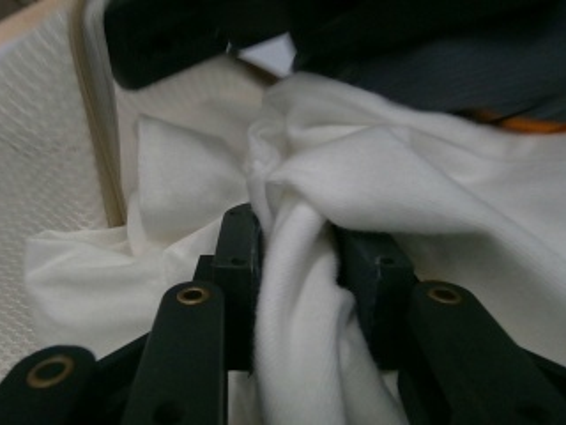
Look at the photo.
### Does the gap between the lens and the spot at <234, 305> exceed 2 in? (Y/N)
Y.

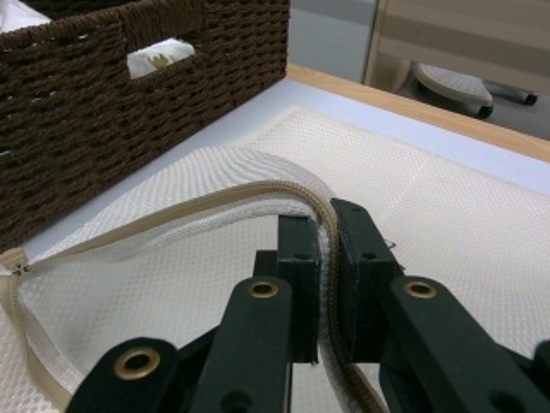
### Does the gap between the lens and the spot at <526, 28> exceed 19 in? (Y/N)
Y.

